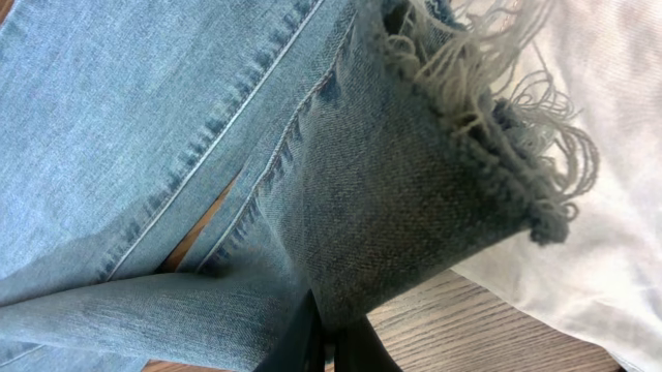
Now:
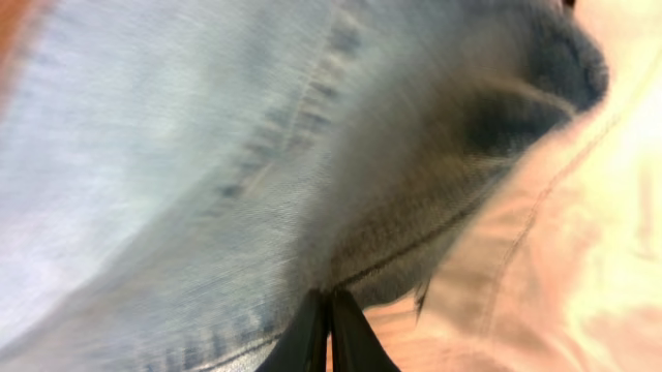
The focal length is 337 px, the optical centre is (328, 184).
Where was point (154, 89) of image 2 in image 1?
[142, 31]
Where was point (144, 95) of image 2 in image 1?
[132, 37]
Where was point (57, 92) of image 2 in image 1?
[47, 34]
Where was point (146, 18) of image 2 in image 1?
out of view
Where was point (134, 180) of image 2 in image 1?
[121, 116]
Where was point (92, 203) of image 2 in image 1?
[79, 140]
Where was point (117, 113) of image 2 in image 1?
[106, 53]
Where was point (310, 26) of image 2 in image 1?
out of view
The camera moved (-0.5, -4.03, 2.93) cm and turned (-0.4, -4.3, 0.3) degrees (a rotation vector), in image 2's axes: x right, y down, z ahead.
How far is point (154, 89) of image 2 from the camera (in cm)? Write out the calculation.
Same point in image 1: (142, 31)
Lens distortion: small
With the camera's turn undone = (142, 31) rotated by (0.4, 4.3, -0.3) degrees = (172, 35)
Shift in y = 35 - 89 = -54 px
Pixels from centre = 35 - 184 = -149 px
Depth = (focal length · move down - pixels from centre · move ahead) / shift = (337 · (-4.03) - (-149) · 2.93) / (-54) = (-1358.11 - (-436.57)) / (-54) = -921.54 / (-54) = 17.1 cm
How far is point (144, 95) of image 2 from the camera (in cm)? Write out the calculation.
Same point in image 1: (132, 37)
Lens distortion: small
With the camera's turn undone = (132, 37) rotated by (0.4, 4.3, -0.3) degrees = (163, 41)
Shift in y = 41 - 95 = -54 px
Pixels from centre = 41 - 184 = -143 px
Depth = (focal length · move down - pixels from centre · move ahead) / shift = (337 · (-4.03) - (-143) · 2.93) / (-54) = (-1358.11 - (-418.99)) / (-54) = -939.12 / (-54) = 17.4 cm
